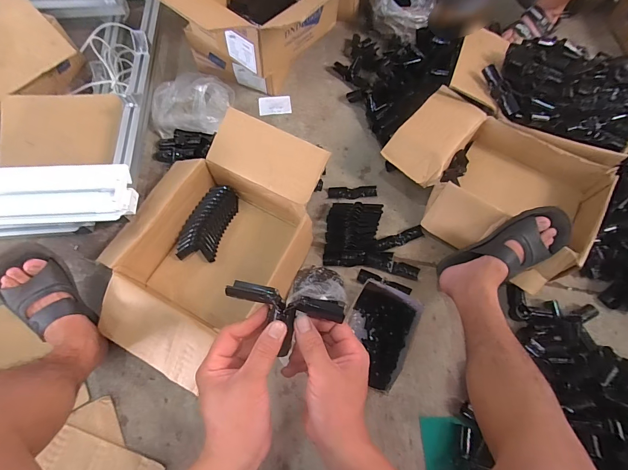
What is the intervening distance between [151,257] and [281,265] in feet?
1.036

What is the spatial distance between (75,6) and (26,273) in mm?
949

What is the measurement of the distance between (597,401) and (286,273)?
61.6cm

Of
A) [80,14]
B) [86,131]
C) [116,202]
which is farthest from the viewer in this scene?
[80,14]

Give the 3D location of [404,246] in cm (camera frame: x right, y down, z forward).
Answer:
(22.8, 2.9, 82.2)

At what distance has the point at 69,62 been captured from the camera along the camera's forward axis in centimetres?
101.4

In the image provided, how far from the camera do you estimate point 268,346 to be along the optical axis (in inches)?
12.88

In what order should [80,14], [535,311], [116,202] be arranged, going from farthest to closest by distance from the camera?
[80,14] > [535,311] > [116,202]

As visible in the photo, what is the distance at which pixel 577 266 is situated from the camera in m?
0.695

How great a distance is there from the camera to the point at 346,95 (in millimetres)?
1022

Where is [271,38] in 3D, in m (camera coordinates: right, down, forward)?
(-0.102, -0.474, 0.787)

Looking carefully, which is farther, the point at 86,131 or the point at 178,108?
the point at 178,108

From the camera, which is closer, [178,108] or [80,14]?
[178,108]

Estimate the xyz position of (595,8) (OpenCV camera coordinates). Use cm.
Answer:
(118.5, -95.5, 137.6)

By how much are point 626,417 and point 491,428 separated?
12.62 inches

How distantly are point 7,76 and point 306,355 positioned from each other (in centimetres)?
109.5

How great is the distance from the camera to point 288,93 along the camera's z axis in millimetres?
1045

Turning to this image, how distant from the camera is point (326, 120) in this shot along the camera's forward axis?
0.985 m

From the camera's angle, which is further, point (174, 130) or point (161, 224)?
point (174, 130)

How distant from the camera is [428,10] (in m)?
1.112

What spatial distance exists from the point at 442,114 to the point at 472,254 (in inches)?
14.43

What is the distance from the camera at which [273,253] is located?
31.45 inches

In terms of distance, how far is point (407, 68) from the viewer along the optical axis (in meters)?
1.023
